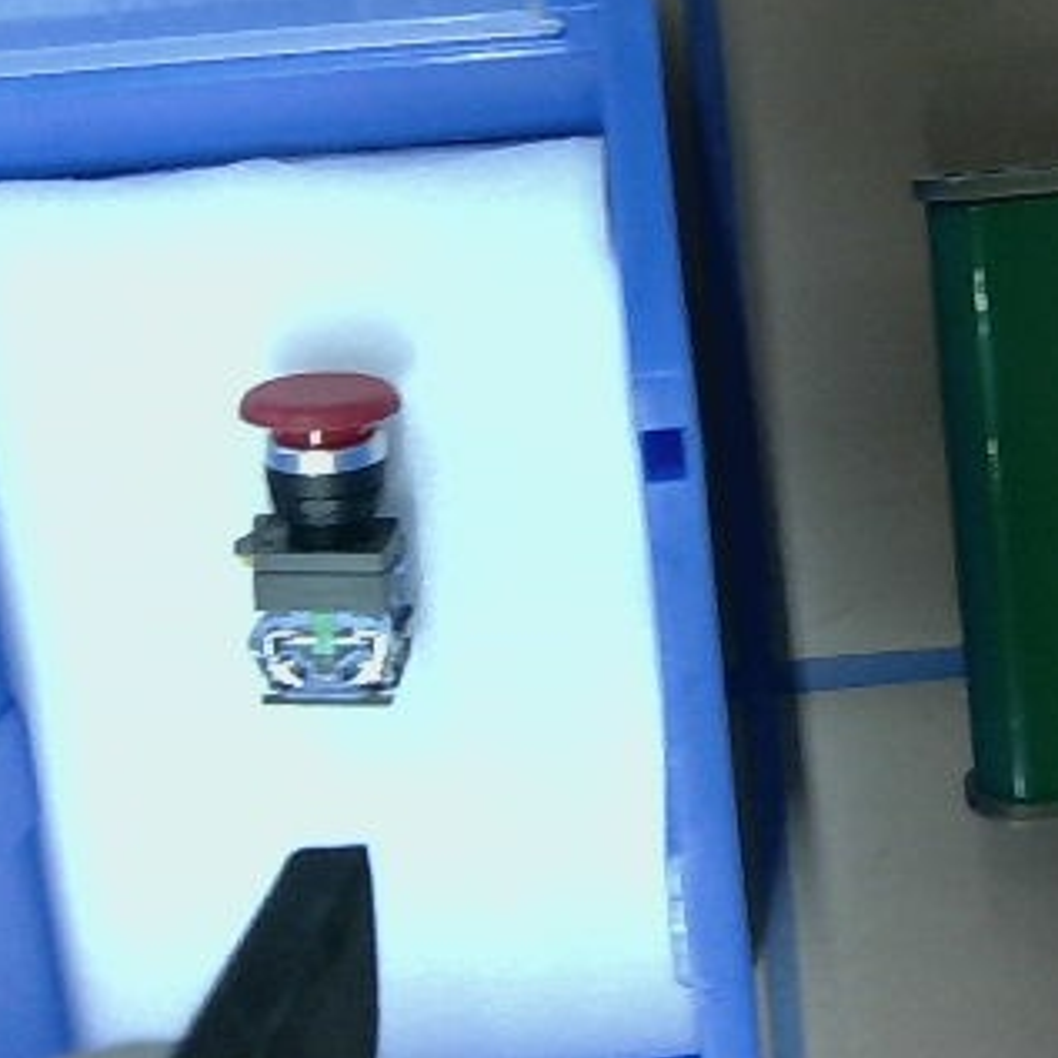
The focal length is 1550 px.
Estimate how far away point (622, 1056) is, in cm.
42.2
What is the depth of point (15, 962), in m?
0.393
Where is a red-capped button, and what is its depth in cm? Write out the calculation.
Location: (335, 405)
Edges: (241, 410), (398, 410)
Span in pixels = 398 - 241 = 157 px
Actual span ~ 3.6 cm
Distance from the camera = focal length * actual span / span in pixels = 1550 * 3.6 / 157 = 35.5 cm
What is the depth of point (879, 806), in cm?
45.1
